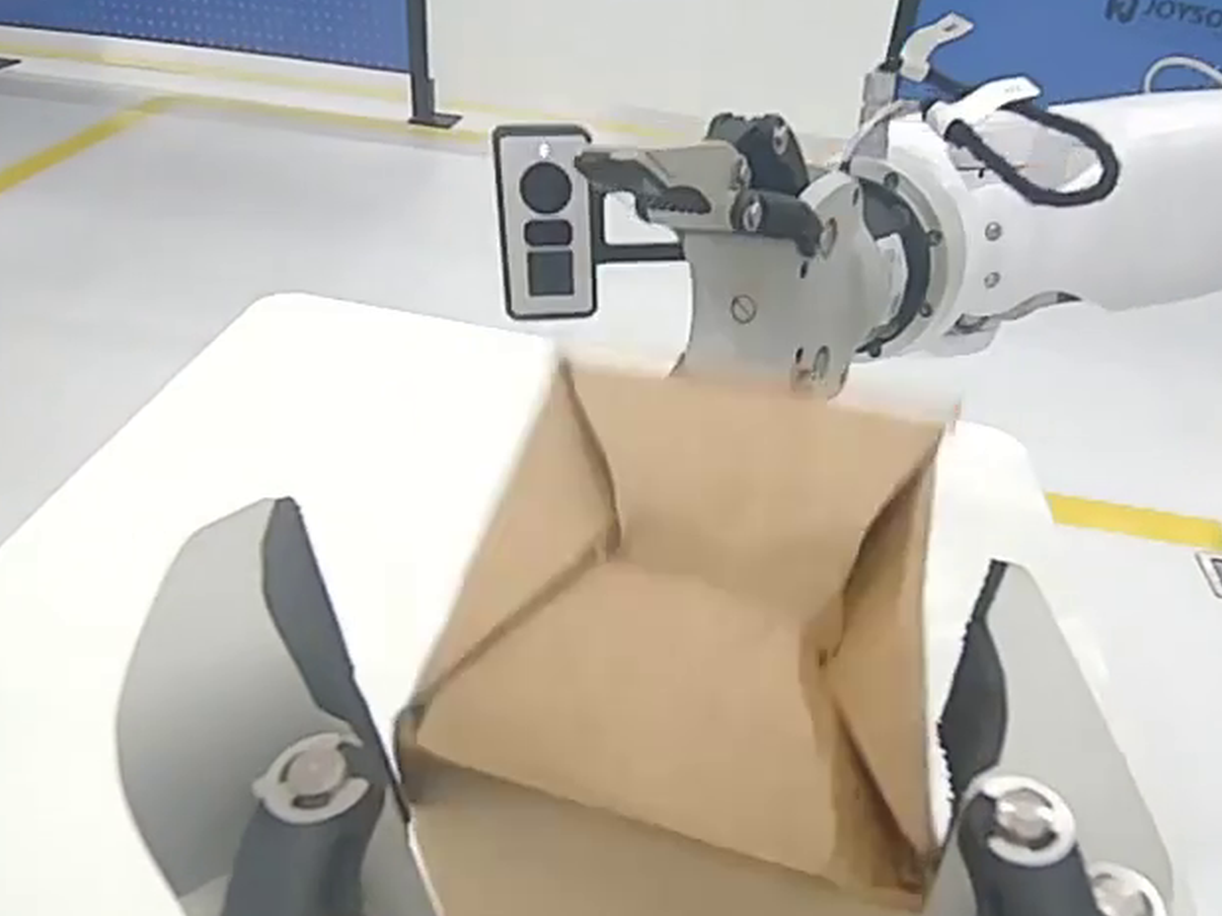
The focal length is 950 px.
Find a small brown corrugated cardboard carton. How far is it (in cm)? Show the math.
Pixel: (666, 717)
Edges: (432, 657), (931, 801)
Apparent span = sqrt((931 - 432)^2 + (801 - 657)^2) = 519 px
Physical span: about 5.6 cm
Distance = focal length * physical span / apparent span = 950 * 5.6 / 519 = 10.3 cm
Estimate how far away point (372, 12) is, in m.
2.847
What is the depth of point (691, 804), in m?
0.100
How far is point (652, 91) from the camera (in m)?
2.918
